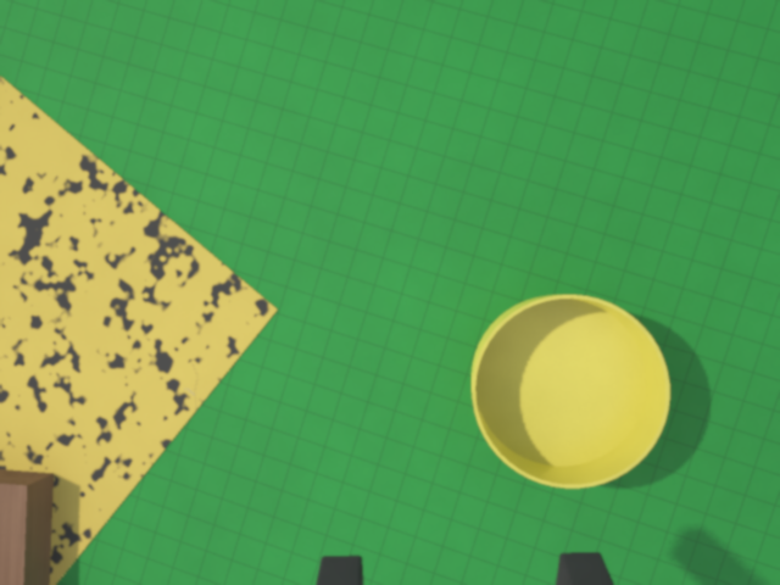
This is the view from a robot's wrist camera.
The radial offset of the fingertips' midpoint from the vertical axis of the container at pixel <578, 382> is 4.1 cm.
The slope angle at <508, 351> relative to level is 0 deg.
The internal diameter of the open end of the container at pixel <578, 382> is 6.0 cm.
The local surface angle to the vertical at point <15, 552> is 90 deg.
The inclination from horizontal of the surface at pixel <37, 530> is 90 deg.
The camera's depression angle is 84 deg.
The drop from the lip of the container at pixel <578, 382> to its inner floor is 2.1 cm.
